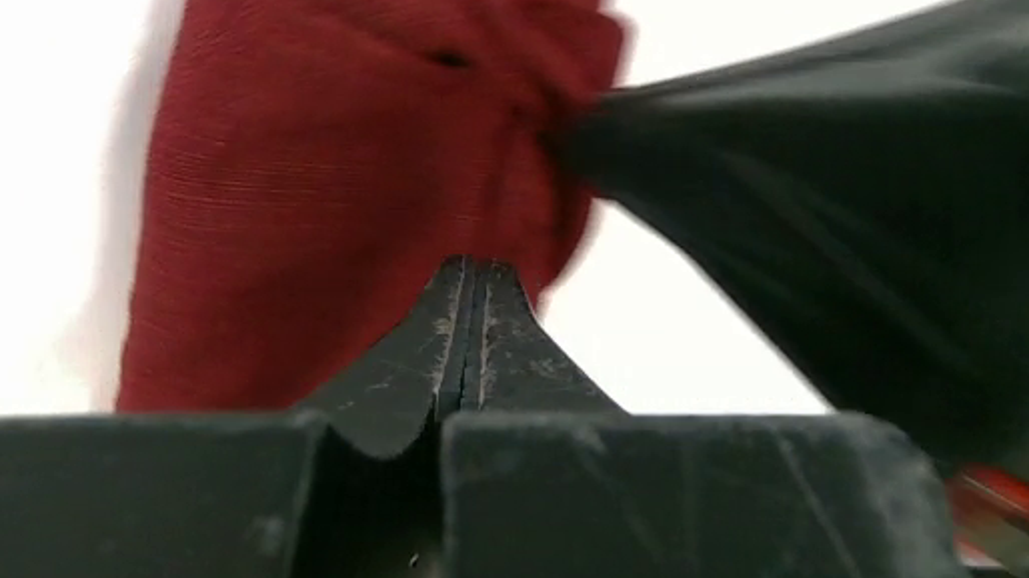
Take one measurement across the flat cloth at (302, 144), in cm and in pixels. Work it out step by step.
True size ≈ 9.6 cm
Opposite edges: (123, 108), (591, 204)
Size in pixels = √((591 - 123)² + (204 - 108)²) = 478 px
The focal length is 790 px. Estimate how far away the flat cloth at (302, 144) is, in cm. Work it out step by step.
Distance from the camera = focal length · true size / size in pixels = 790 · 9.6 / 478 = 15.9 cm
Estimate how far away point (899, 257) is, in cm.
11.2
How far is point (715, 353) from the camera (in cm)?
27.2
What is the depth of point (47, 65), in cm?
13.4
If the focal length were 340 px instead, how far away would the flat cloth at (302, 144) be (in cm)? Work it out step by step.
Distance from the camera = focal length · true size / size in pixels = 340 · 9.6 / 478 = 6.8 cm
